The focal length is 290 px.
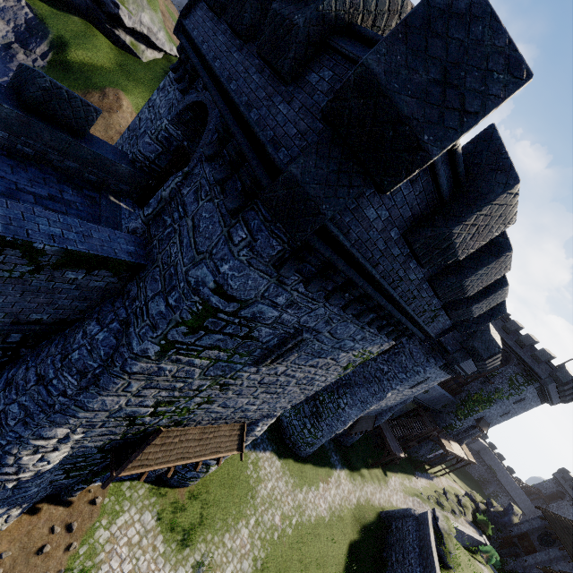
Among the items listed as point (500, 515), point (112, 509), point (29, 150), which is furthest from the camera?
point (500, 515)

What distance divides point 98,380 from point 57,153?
5960mm

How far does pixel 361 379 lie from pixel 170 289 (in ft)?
66.3

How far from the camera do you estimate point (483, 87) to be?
3074 mm

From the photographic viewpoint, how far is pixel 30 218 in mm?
5035

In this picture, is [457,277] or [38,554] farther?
[38,554]

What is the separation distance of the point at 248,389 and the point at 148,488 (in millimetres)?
8762

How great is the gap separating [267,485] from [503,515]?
136 ft

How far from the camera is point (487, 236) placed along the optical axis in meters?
5.45

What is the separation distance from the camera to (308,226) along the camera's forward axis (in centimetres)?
421

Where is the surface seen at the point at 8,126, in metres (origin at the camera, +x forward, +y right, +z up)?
(6.54, -6.34, 3.65)

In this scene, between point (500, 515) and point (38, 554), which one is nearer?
point (38, 554)

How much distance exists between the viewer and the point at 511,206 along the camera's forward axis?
16.1 feet

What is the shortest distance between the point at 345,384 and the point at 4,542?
64.9 feet

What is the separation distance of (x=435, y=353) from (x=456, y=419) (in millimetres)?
27763

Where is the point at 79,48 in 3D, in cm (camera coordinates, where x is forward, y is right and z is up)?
(3195, -2312, 2651)

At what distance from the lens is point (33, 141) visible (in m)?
7.00

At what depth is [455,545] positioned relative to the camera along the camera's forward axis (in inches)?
903

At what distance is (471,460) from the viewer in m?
44.2

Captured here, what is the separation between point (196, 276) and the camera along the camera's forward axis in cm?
543

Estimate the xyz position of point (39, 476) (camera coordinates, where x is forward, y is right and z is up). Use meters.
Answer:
(8.50, -7.32, -5.64)

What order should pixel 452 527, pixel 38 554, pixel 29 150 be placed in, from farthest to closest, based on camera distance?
pixel 452 527, pixel 38 554, pixel 29 150

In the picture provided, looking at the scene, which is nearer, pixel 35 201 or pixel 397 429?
pixel 35 201
